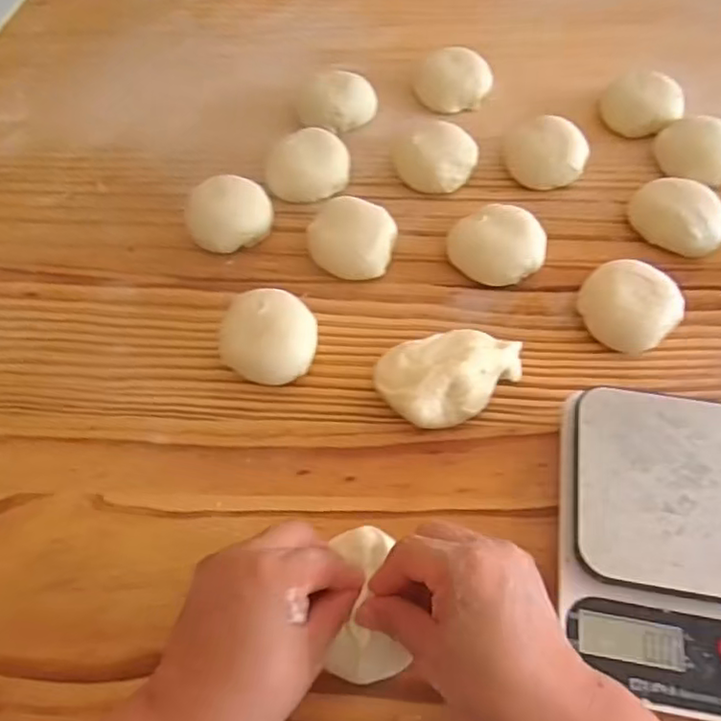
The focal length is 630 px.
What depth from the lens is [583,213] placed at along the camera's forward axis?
499 millimetres

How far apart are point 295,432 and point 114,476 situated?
0.119 m

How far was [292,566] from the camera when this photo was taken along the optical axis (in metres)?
0.287

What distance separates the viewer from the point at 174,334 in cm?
45.9

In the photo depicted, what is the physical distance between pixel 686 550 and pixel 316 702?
0.214 metres

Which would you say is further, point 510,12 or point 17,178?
point 510,12

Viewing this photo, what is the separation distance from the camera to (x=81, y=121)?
56.4 centimetres

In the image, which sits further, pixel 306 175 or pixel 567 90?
pixel 567 90

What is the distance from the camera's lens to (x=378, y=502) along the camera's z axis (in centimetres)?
39.2

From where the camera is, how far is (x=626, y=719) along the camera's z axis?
270 mm

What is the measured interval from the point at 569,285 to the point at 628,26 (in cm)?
32.2

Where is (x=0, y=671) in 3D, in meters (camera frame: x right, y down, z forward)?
(-0.199, 0.172, 0.348)

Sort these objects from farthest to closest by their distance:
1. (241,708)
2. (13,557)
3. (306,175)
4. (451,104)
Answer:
(451,104) > (306,175) > (13,557) > (241,708)

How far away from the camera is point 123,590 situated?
14.59 inches

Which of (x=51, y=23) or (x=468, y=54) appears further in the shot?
(x=51, y=23)

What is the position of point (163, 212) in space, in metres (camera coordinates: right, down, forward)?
(-0.161, -0.121, 0.514)

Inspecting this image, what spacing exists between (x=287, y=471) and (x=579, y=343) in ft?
0.721

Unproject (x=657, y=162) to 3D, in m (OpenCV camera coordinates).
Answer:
(0.239, -0.159, 0.506)

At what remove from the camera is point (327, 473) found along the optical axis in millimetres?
402

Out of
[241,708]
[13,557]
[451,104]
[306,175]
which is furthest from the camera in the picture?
[451,104]

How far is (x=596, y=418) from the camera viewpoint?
37.9 cm

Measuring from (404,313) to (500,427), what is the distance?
0.110m

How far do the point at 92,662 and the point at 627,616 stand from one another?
296mm
